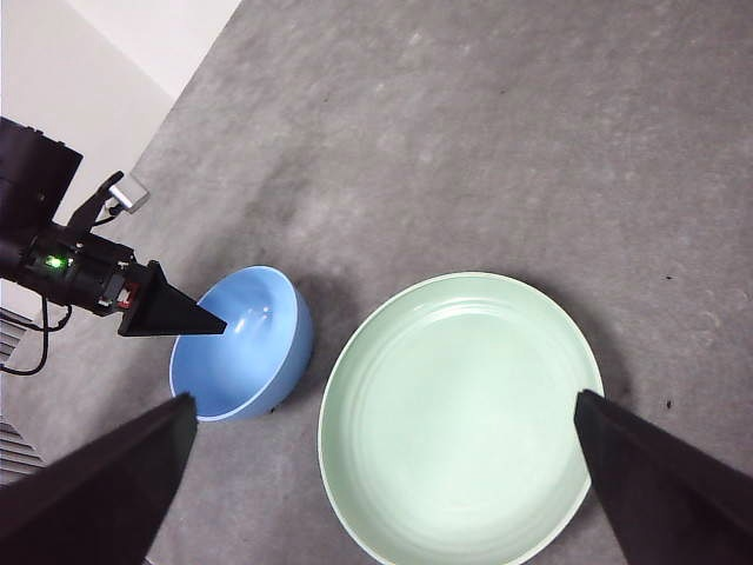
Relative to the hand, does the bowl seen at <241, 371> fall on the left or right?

Left.

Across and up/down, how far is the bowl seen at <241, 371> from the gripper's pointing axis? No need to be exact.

13 cm to the left / 18 cm down.

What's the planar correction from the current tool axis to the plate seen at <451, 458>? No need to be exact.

4 cm to the right / 16 cm down.

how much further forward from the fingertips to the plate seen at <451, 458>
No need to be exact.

About 18 cm.

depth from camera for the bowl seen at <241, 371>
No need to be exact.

About 48 cm.

